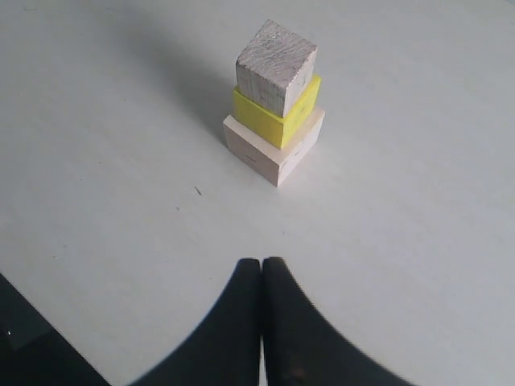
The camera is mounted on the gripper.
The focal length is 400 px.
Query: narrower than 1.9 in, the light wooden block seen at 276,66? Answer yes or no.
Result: No.
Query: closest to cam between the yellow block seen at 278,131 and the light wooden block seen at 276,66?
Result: The light wooden block.
